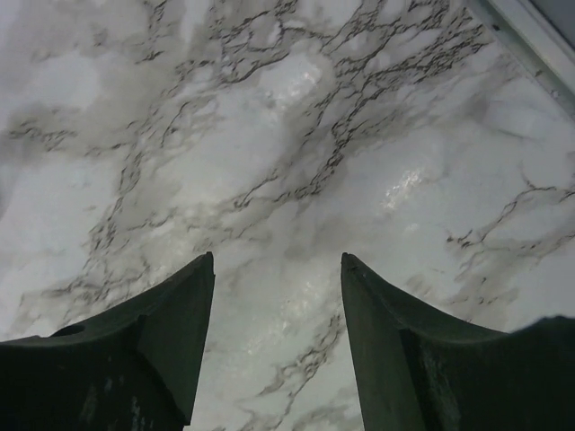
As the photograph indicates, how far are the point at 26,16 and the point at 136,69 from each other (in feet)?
0.21

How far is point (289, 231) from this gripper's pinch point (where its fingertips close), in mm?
65

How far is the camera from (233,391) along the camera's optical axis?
0.804 ft

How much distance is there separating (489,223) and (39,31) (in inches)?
10.82

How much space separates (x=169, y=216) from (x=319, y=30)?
13.6 centimetres

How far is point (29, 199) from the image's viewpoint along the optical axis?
0.707 feet

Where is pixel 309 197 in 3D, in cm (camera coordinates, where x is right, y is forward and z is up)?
(1.1, 20.7, 1.2)

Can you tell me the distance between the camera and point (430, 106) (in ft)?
0.62

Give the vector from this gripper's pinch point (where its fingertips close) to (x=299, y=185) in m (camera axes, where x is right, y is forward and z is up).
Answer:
(0.011, 0.056, 0.038)

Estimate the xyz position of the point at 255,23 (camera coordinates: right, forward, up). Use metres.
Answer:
(-0.018, 0.184, 0.102)

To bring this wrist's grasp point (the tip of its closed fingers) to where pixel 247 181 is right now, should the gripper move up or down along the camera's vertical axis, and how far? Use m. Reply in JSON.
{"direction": "up", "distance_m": 0.041}

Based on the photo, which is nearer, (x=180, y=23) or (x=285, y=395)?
(x=180, y=23)

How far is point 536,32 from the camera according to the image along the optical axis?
193 mm

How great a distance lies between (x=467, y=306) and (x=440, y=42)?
0.16m

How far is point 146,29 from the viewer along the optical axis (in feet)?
0.61

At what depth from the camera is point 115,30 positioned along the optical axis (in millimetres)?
188

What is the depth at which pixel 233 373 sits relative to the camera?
24.1 cm

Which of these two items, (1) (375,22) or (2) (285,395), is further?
(2) (285,395)

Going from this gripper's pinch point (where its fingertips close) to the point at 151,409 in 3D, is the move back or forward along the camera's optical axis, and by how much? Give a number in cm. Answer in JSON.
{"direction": "back", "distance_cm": 6.7}

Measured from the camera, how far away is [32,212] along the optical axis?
21.7 cm

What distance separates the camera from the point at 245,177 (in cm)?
20.6

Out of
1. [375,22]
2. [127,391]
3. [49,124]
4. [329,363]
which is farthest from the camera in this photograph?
[329,363]

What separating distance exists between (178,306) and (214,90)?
133 millimetres

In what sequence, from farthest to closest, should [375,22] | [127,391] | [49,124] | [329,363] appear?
[329,363], [49,124], [375,22], [127,391]

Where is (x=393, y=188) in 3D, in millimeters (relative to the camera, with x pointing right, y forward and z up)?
(60, 203, 17)

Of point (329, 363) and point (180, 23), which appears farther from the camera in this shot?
point (329, 363)

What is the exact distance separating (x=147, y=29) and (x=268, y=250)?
0.460ft
